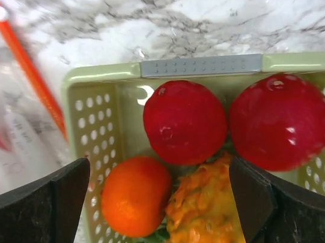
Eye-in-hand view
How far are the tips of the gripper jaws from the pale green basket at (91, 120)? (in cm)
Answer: 8.9 cm.
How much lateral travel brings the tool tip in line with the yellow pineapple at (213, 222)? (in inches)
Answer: 1.6 in right.
